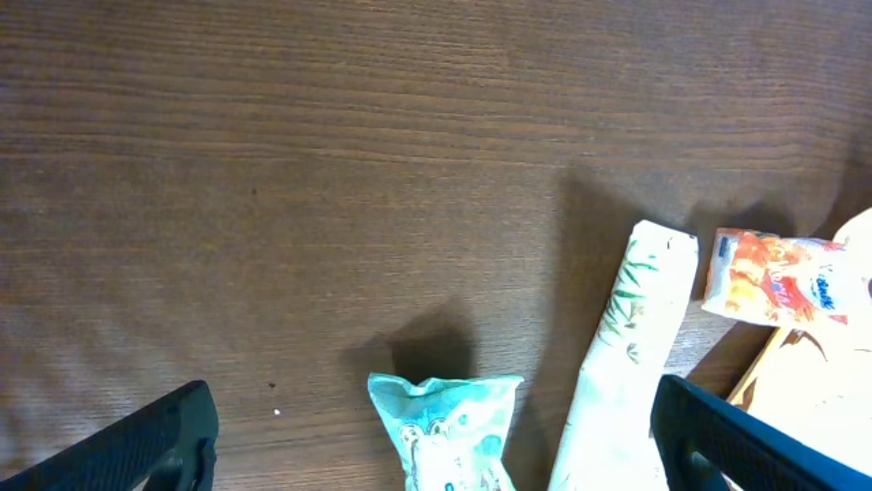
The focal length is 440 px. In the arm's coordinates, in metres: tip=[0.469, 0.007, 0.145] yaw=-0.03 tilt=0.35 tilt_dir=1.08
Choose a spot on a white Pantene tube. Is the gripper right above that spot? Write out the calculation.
White Pantene tube: pixel (604, 438)
Going straight down, the gripper lands at: (390, 267)
Offset right in the picture ≈ 0.119 m
Offset up in the picture ≈ -0.094 m
Picture right, in the arm's axes = (cos(yaw), sin(yaw)) = (cos(-0.03), sin(-0.03)) = (1.000, -0.030)
Picture up, in the arm's axes = (-sin(yaw), cos(yaw)) = (0.030, 1.000)
Move = offset right × picture right + offset up × picture up = 0.119 × (1.000, -0.030) + (-0.094) × (0.030, 1.000) = (0.116, -0.098) m
Goal = tip + move = (0.469, 0.007) + (0.116, -0.098) = (0.585, -0.091) m
Distance to move = √(0.116² + (-0.098)²) = 0.152 m
Lined up (within 0.02 m)? 0.152 ≥ 0.02, so no
